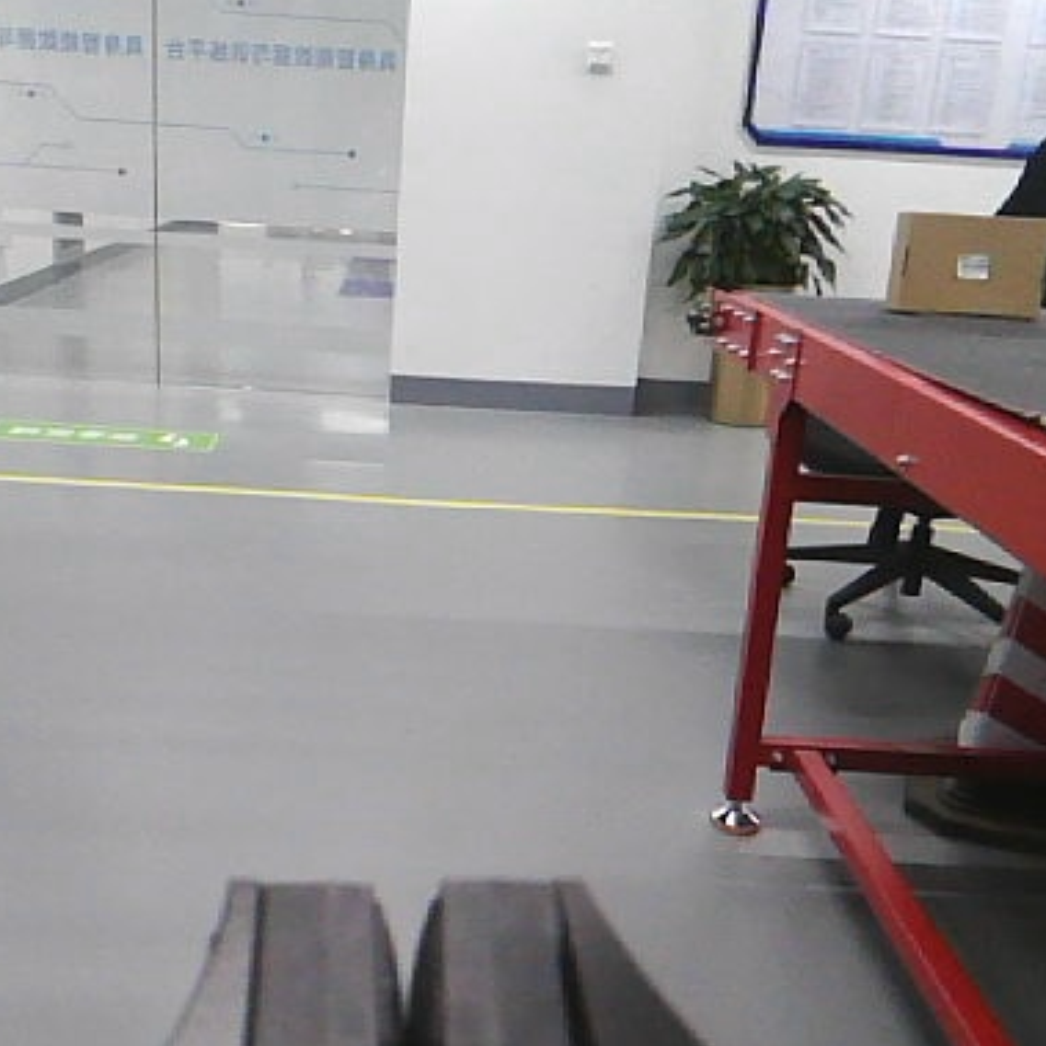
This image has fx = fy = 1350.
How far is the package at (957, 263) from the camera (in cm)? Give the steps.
True size ≈ 23.3 cm
Edge pixels: (892, 260), (1043, 269)
Apparent size = √((1043 − 892)² + (269 − 260)²) = 151 px
Depth = focal length × true size / apparent size = 1350 × 23.3 / 151 = 208.3 cm
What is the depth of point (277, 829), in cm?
202.7
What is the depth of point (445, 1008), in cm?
9.5
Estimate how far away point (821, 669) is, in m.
2.759
